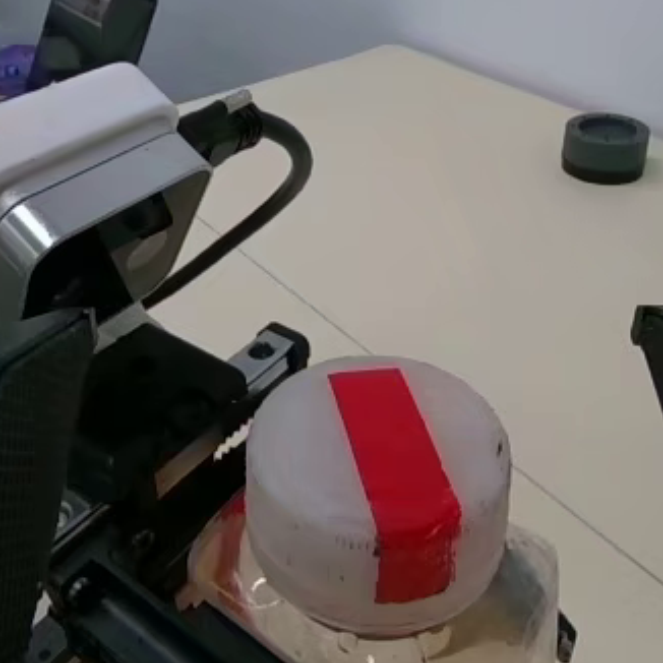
Input: Looking at the picture, what's the actual width of the white cap, in cm? Number only.
Output: 3.9
Input: What's the camera depth reading for the white cap, in cm? Number only.
Output: 11.6
